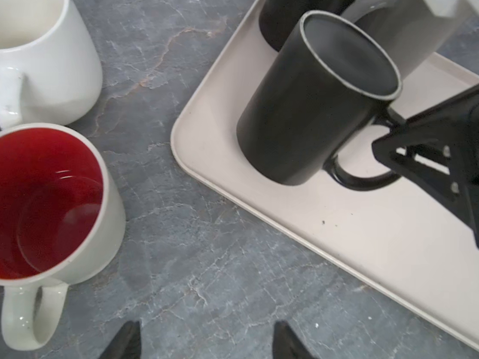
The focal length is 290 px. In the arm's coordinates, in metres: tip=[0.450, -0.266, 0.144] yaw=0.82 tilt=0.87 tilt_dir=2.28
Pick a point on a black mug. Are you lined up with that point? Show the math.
Black mug: at (311, 116)
Going straight down, the gripper lands at: (179, 315)
Error right in the picture ≈ 0.076 m
Error up in the picture ≈ 0.112 m
Picture right, in the arm's axes = (cos(yaw), sin(yaw)) = (cos(0.82), sin(0.82)) = (0.682, 0.731)
Picture up, in the arm's axes = (-sin(yaw), cos(yaw)) = (-0.731, 0.682)
Move = error right × picture right + error up × picture up = 0.076 × (0.682, 0.731) + 0.112 × (-0.731, 0.682) = (-0.030, 0.132) m
Goal = tip + move = (0.450, -0.266) + (-0.030, 0.132) = (0.420, -0.134) m
Length of the move = √((-0.030)² + 0.132²) = 0.135 m
Lined up (within 0.02 m)? 0.135 ≥ 0.02, so no
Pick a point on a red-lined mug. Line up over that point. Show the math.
Red-lined mug: at (30, 206)
Going straight down, the gripper lands at: (179, 315)
Error right in the picture ≈ -0.118 m
Error up in the picture ≈ 0.073 m
Picture right, in the arm's axes = (cos(yaw), sin(yaw)) = (cos(0.82), sin(0.82)) = (0.682, 0.731)
Picture up, in the arm's axes = (-sin(yaw), cos(yaw)) = (-0.731, 0.682)
Move = error right × picture right + error up × picture up = -0.118 × (0.682, 0.731) + 0.073 × (-0.731, 0.682) = (-0.134, -0.036) m
Goal = tip + move = (0.450, -0.266) + (-0.134, -0.036) = (0.316, -0.302) m
Length of the move = √((-0.134)² + (-0.036)²) = 0.139 m
Lined up to begin with (within 0.02 m)? 0.139 ≥ 0.02, so no
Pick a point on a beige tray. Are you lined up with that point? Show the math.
Beige tray: at (378, 264)
Going straight down, the gripper lands at: (179, 315)
Error right in the picture ≈ 0.170 m
Error up in the picture ≈ 0.036 m
Picture right, in the arm's axes = (cos(yaw), sin(yaw)) = (cos(0.82), sin(0.82)) = (0.682, 0.731)
Picture up, in the arm's axes = (-sin(yaw), cos(yaw)) = (-0.731, 0.682)
Move = error right × picture right + error up × picture up = 0.170 × (0.682, 0.731) + 0.036 × (-0.731, 0.682) = (0.090, 0.149) m
Goal = tip + move = (0.450, -0.266) + (0.090, 0.149) = (0.540, -0.117) m
Length of the move = √(0.090² + 0.149²) = 0.174 m
Lined up (within 0.02 m)? 0.174 ≥ 0.02, so no
